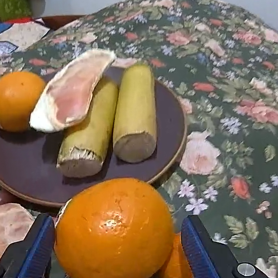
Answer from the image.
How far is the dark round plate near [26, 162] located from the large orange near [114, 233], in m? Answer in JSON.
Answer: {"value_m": 0.137}
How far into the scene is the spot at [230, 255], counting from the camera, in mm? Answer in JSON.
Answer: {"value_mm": 81}
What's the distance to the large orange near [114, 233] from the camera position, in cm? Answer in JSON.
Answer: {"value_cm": 10.4}
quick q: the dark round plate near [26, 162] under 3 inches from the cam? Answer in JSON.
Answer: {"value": false}
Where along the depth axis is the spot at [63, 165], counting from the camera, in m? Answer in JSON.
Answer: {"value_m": 0.178}
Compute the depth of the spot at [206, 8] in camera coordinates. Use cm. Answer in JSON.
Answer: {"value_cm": 52.8}
